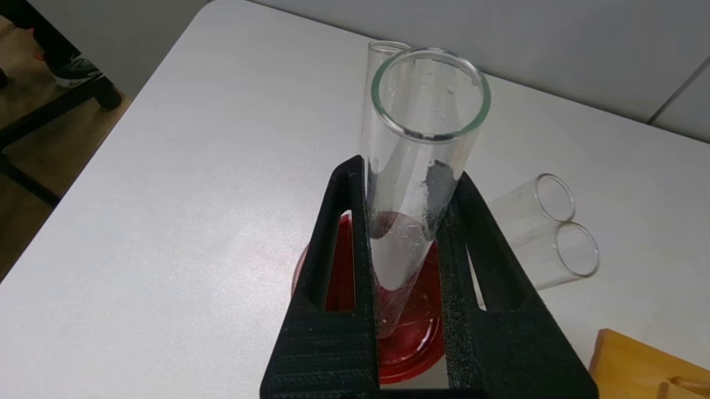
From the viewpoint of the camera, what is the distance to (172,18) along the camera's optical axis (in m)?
0.520

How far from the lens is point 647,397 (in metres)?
0.253

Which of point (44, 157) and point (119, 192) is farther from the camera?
point (44, 157)

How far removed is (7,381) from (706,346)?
0.457 meters

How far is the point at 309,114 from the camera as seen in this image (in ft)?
1.195

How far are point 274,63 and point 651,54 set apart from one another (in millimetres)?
281

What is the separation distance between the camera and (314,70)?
38.0 centimetres

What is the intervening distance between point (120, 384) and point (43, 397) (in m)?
0.054

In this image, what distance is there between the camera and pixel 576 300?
0.290 metres

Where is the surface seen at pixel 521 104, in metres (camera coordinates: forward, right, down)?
(0.347, 0.130, -0.074)

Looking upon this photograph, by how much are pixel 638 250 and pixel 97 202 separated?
0.398 metres

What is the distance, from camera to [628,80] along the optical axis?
1.001 ft

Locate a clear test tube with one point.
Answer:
(427, 122)

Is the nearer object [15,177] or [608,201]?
[608,201]

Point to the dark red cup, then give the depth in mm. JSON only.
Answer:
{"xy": [414, 352], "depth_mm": 249}

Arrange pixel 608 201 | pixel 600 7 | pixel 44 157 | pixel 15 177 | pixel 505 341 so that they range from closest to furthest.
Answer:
1. pixel 505 341
2. pixel 600 7
3. pixel 608 201
4. pixel 15 177
5. pixel 44 157

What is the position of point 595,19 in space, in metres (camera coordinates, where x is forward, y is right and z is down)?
(0.273, 0.150, -0.112)

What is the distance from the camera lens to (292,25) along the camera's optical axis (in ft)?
1.316

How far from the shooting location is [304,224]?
330mm
